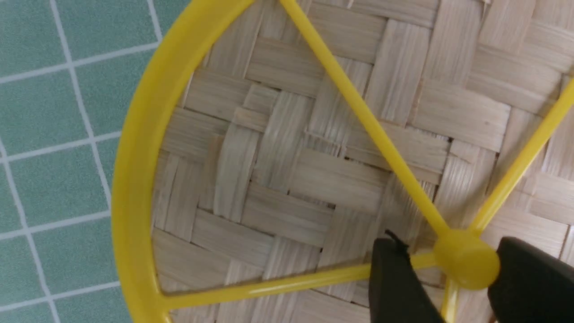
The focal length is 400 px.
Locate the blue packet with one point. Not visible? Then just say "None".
None
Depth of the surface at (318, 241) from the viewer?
Around 13.8 cm.
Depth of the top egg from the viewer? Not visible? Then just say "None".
None
